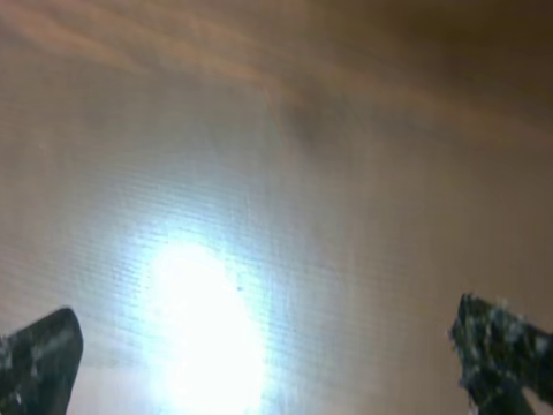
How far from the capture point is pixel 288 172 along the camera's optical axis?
0.684 ft

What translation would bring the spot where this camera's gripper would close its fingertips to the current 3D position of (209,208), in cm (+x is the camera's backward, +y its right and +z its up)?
(-12.1, -3.4, 3.4)

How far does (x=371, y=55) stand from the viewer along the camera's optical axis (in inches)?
7.66

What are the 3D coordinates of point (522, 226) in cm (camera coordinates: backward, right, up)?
(-20.5, 13.1, -1.0)

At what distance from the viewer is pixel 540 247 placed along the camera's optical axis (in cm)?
20.7

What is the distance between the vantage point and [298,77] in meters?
0.20

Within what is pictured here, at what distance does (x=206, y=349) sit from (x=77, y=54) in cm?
19.1

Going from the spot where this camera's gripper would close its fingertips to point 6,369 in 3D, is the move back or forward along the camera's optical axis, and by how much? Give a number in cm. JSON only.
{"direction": "back", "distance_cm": 3.0}

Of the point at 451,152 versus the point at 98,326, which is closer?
the point at 451,152

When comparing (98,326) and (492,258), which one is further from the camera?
(98,326)

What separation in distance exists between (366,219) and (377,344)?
0.248 ft

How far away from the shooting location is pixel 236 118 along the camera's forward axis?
20.5 centimetres

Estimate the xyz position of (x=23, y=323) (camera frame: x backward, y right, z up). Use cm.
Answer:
(-23.9, -16.9, -7.7)

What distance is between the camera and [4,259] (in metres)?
0.23

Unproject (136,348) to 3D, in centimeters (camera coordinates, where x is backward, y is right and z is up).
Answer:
(-23.6, -9.0, -9.1)

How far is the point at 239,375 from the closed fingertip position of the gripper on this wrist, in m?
0.16

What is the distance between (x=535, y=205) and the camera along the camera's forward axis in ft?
0.67

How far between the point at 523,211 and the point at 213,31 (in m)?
0.19

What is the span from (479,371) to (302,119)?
0.488 feet

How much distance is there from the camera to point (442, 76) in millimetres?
194

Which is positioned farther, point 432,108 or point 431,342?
point 431,342

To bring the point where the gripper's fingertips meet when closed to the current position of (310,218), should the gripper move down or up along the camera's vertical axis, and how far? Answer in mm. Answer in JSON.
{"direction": "up", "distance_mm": 28}

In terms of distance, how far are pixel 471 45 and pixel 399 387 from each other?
0.19m

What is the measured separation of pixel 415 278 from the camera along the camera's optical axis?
215 mm

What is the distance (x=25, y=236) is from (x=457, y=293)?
26.2 centimetres
